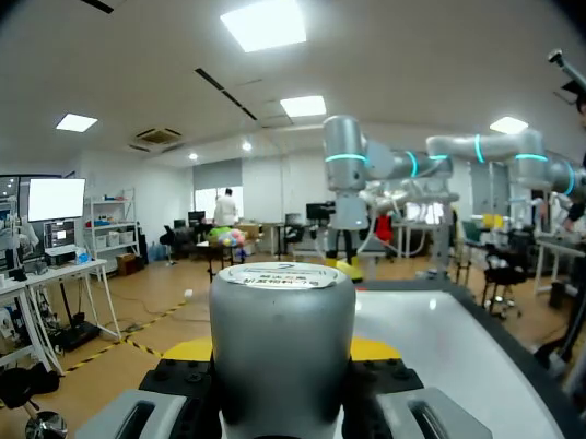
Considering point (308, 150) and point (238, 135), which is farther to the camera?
point (308, 150)

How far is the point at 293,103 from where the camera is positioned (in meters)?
3.06

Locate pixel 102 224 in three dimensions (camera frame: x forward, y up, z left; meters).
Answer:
(3.212, 0.000, 3.507)

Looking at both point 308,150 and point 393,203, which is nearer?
point 393,203

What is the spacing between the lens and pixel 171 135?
3.68m

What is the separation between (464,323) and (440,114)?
12.436 ft

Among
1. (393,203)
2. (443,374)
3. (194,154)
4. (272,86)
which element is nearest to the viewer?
(443,374)

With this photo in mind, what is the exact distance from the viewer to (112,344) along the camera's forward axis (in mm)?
1312

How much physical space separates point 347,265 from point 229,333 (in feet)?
1.84

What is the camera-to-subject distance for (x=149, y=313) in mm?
2026

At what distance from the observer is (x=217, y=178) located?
5.33 m

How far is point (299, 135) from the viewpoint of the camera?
427.2cm

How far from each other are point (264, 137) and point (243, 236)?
259.2 centimetres

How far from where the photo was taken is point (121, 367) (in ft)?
3.51

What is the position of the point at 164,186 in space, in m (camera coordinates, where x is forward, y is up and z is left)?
(4.972, 0.866, 3.091)

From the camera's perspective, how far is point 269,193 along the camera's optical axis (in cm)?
504.1

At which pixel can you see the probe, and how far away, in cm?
[283, 342], 6.0 cm

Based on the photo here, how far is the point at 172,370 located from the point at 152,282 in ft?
12.90
